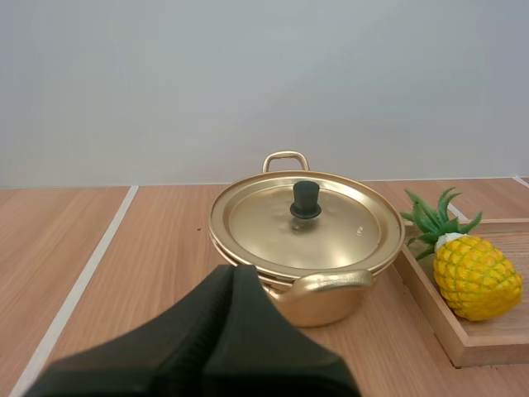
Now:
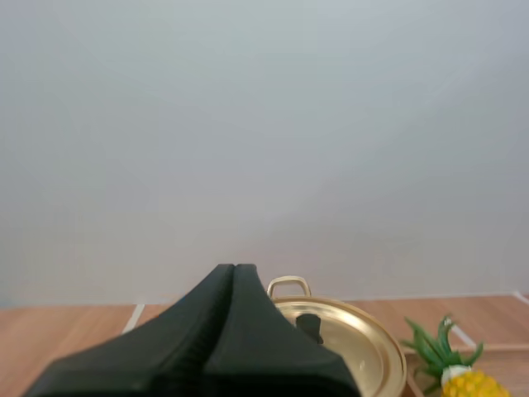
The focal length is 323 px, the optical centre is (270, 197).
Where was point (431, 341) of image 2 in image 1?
[429, 212]
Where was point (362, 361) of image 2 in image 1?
[360, 227]
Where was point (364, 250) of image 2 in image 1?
[366, 129]
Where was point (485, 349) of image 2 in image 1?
[481, 221]
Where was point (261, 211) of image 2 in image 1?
[256, 83]
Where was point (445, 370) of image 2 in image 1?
[440, 237]
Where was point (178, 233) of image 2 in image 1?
[165, 109]
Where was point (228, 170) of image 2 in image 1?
[217, 32]
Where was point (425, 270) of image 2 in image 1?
[428, 151]
